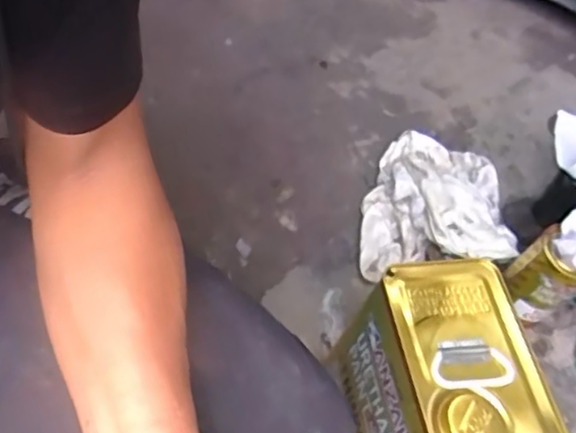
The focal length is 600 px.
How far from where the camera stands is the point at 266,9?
3.586 ft

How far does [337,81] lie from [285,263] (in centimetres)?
36.5

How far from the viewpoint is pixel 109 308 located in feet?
1.133

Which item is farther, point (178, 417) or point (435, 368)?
point (435, 368)

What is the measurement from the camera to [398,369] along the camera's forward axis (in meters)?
0.489

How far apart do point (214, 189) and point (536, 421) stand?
48.7cm

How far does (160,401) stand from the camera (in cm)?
33.1

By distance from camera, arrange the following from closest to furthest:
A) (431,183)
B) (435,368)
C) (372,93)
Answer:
(435,368) < (431,183) < (372,93)

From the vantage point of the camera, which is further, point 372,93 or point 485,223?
point 372,93

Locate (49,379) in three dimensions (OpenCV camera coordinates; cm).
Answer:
(-15.7, 10.8, 38.5)

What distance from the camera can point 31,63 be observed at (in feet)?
0.938

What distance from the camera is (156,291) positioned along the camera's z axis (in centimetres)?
35.5

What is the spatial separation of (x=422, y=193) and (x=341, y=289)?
0.167 m

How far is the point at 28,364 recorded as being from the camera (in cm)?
38.1

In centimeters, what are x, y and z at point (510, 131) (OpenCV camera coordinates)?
(34.4, -13.3, 98.7)

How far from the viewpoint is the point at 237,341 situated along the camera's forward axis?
1.347 ft

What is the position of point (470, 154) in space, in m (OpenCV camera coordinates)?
(0.259, -0.090, 0.902)

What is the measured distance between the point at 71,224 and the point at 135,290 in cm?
5.8

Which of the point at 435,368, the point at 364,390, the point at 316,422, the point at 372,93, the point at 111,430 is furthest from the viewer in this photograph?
the point at 372,93

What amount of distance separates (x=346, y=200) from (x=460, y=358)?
15.80 inches

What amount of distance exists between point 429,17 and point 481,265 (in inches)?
29.00

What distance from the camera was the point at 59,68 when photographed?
0.296 meters

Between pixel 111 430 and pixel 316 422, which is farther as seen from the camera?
pixel 316 422
